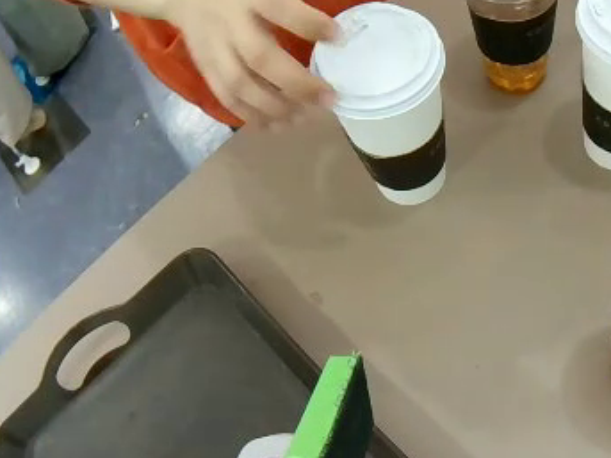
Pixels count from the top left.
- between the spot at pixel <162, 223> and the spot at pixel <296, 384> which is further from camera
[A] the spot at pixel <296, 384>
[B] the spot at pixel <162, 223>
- [B] the spot at pixel <162, 223>
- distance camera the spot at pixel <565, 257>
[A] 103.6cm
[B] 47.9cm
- [B] 47.9cm
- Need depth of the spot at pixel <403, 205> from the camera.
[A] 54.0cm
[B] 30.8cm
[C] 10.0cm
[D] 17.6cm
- [A] 54.0cm
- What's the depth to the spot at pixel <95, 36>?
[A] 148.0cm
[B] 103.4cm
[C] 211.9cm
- [C] 211.9cm
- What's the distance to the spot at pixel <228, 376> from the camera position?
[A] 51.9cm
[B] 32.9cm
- [A] 51.9cm
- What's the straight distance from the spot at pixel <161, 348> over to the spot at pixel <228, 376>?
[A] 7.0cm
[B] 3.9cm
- [A] 7.0cm
